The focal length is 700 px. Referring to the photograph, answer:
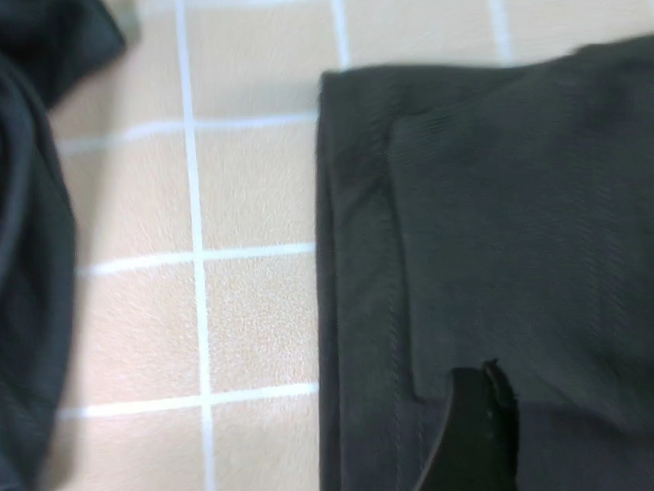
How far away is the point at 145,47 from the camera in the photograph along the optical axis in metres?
0.212

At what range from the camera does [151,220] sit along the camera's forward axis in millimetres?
200

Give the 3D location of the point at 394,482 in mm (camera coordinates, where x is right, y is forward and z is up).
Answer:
(17, 177, -60)

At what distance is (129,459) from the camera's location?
0.187 meters

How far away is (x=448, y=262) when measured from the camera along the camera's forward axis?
18.5 cm

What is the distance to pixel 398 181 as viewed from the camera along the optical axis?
191mm

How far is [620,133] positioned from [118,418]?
0.153m

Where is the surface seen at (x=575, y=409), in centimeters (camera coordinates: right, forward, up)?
(6.3, 17.4, -4.1)

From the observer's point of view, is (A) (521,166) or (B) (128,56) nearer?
(A) (521,166)

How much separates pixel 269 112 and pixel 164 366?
7.5cm

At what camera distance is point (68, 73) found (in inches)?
8.21

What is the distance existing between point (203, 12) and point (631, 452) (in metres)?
0.168

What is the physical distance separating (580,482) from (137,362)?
117 mm

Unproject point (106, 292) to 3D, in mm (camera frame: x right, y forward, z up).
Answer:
(-60, 198, -13)

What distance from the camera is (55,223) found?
19.6cm

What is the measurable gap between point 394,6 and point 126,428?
13.7 centimetres

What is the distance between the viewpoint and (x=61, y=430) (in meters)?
0.192

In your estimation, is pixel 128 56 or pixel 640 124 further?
pixel 128 56

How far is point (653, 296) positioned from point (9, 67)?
0.579 feet

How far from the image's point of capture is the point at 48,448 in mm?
187

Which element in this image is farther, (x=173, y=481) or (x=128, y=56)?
(x=128, y=56)
